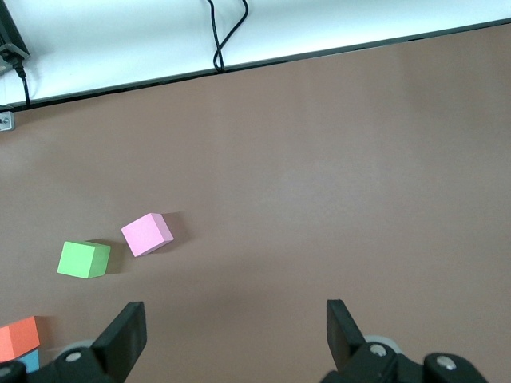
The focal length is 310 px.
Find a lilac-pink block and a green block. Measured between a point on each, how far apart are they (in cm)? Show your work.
Lilac-pink block: at (146, 234), depth ≈ 56.5 cm
Green block: at (84, 259), depth ≈ 56.5 cm
Difference in the image plane ≈ 12.5 cm
Depth difference = 56.5 − 56.5 = 0.0 cm
Total distance = √(difference in the image plane² + depth difference²) = √(12.5² + 0.0²) = 12.5 cm
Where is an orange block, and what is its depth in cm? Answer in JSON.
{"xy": [18, 335], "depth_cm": 58.2}
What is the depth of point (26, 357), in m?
0.594
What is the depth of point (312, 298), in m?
0.595
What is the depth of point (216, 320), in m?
0.600
